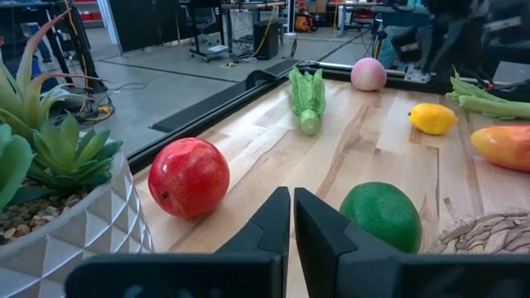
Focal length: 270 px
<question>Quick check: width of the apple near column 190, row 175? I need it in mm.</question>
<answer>roughly 77 mm</answer>
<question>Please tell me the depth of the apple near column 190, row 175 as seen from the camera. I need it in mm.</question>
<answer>roughly 252 mm</answer>
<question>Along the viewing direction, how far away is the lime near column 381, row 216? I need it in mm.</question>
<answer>roughly 208 mm</answer>
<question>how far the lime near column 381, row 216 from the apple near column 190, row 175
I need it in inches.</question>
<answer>roughly 6.7 in</answer>
